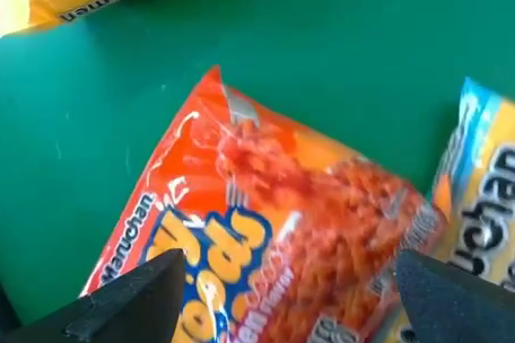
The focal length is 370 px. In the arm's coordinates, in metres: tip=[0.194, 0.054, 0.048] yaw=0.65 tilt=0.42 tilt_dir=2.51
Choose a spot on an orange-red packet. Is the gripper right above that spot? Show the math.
Orange-red packet: pixel (291, 219)
Spot straight below the gripper: (293, 259)
Gap right in the image: about -0.001 m
Gap up in the image: about 0.014 m
Image right, in the arm's axes = (cos(yaw), sin(yaw)) = (cos(0.65), sin(0.65)) = (0.796, 0.605)
Image up, in the arm's axes = (-sin(yaw), cos(yaw)) = (-0.605, 0.796)
Move = gap right * image right + gap up * image up = -0.001 * (0.796, 0.605) + 0.014 * (-0.605, 0.796) = (-0.009, 0.011) m
New position = tip + move = (0.194, 0.054) + (-0.009, 0.011) = (0.185, 0.065) m
Length of the move = sqrt((-0.009)^2 + 0.011^2) = 0.014 m
Lined up (within 0.02 m)? 0.014 < 0.02, so yes
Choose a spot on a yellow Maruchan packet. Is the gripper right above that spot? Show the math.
Yellow Maruchan packet: pixel (31, 12)
Spot straight below the gripper: (293, 259)
Gap right in the image: about -0.110 m
Gap up in the image: about 0.103 m
Image right, in the arm's axes = (cos(yaw), sin(yaw)) = (cos(0.65), sin(0.65)) = (0.796, 0.605)
Image up, in the arm's axes = (-sin(yaw), cos(yaw)) = (-0.605, 0.796)
Move = gap right * image right + gap up * image up = -0.110 * (0.796, 0.605) + 0.103 * (-0.605, 0.796) = (-0.150, 0.015) m
New position = tip + move = (0.194, 0.054) + (-0.150, 0.015) = (0.044, 0.069) m
Length of the move = sqrt((-0.150)^2 + 0.015^2) = 0.151 m
Lined up (within 0.02 m)? 0.151 >= 0.02, so no
